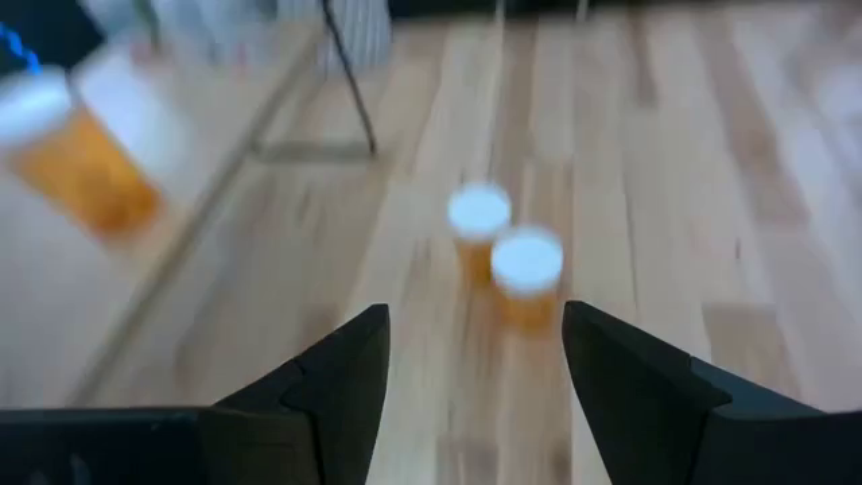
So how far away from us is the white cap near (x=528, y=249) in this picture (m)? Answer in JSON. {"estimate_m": 0.28}
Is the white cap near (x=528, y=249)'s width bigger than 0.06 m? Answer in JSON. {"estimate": false}
